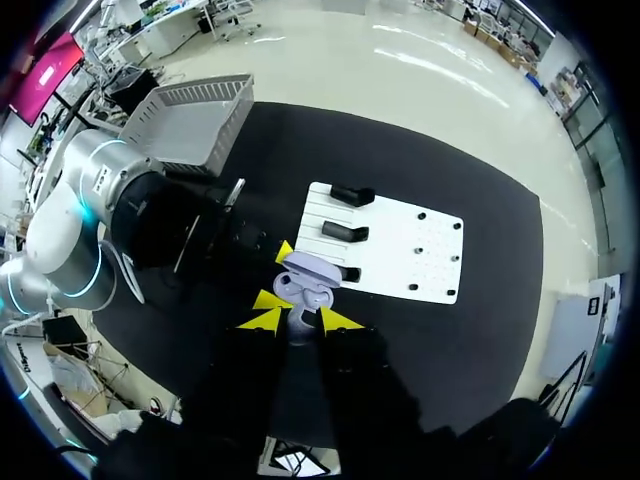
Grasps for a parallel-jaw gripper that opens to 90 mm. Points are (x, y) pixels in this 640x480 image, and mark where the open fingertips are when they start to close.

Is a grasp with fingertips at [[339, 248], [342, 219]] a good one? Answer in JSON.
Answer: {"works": true}

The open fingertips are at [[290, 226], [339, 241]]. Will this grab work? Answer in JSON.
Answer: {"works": false, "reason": "finger_hits_object"}

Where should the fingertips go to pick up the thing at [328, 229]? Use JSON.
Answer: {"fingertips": [[340, 247], [345, 222]]}

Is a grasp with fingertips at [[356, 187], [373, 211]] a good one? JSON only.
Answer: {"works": true}

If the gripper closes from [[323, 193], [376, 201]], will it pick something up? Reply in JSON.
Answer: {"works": true}

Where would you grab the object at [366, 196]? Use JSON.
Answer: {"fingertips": [[326, 188], [373, 209]]}

